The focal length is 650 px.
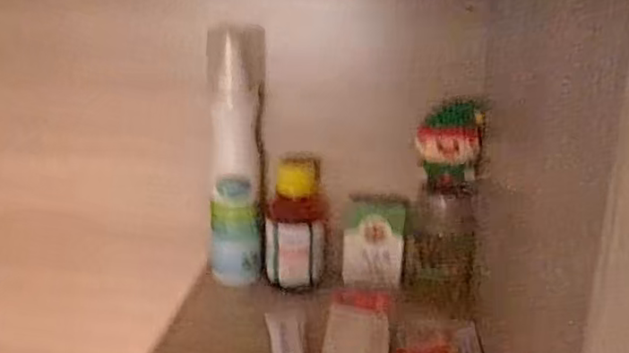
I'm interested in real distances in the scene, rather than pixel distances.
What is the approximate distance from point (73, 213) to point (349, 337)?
47.1cm

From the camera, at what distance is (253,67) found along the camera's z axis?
0.499 metres

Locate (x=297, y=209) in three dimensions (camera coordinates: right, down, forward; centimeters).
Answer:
(-1.3, 2.6, 51.0)

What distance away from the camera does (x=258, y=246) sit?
0.523 m

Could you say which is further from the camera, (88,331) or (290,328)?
(88,331)

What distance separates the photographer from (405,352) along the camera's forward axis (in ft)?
1.406

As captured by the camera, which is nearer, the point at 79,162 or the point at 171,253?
the point at 79,162

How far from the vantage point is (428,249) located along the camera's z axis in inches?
19.70

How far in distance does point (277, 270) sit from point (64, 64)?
36.3 centimetres

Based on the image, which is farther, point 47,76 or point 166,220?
point 166,220

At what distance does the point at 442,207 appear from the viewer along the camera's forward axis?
48.7 cm

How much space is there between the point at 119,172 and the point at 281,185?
338 millimetres

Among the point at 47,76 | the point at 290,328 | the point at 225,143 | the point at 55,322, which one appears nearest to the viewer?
the point at 290,328

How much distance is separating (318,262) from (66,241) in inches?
14.99

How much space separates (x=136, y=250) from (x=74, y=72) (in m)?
0.233

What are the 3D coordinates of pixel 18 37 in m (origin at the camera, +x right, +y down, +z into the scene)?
(-0.301, -0.142, 0.658)

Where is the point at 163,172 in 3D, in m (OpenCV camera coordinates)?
(-0.187, -0.005, 0.800)

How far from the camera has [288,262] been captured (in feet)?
1.682

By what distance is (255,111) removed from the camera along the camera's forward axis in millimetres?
505

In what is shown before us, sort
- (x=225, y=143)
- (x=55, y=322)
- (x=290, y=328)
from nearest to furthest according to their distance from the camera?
(x=290, y=328) → (x=225, y=143) → (x=55, y=322)

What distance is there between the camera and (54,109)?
71.5 cm

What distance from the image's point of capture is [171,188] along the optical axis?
31.77 inches

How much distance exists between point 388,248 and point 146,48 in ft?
1.296
